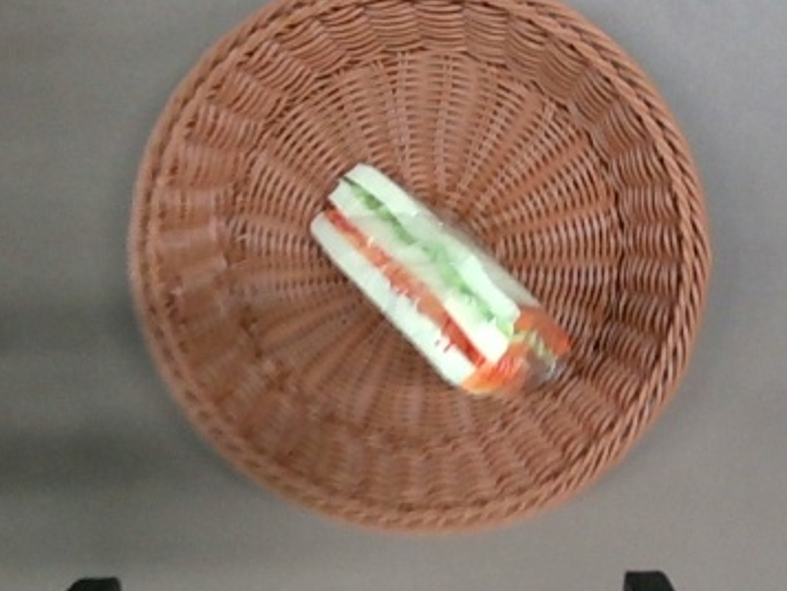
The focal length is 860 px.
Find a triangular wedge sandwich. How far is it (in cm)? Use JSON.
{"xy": [444, 281], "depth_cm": 39.2}
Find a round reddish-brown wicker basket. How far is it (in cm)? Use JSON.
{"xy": [225, 133], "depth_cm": 44.2}
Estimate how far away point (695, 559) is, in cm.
53.8
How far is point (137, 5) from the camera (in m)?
0.46
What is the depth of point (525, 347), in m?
0.38
